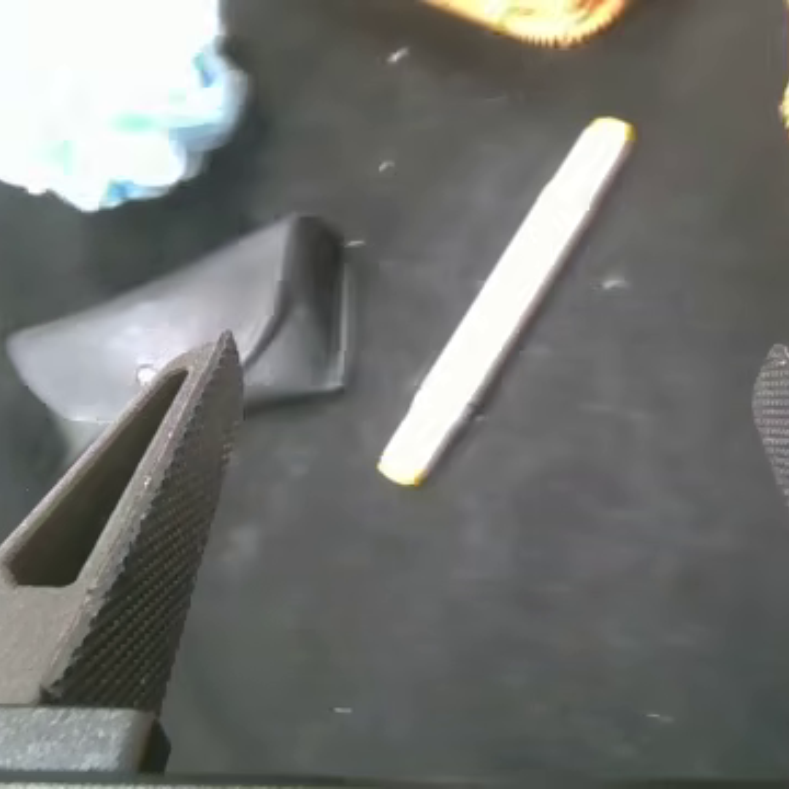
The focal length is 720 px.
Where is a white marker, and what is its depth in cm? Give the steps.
Pixel: (529, 264)
Edges: (396, 480), (617, 122)
Size in the image = √((617 − 396)² + (480 − 122)²) = 421 px
Actual size ≈ 15.7 cm
Distance from the camera = focal length × actual size ÷ size in the image = 720 × 15.7 ÷ 421 = 26.9 cm
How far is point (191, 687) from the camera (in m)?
0.298
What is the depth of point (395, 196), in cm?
31.0
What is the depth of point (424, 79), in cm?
31.8
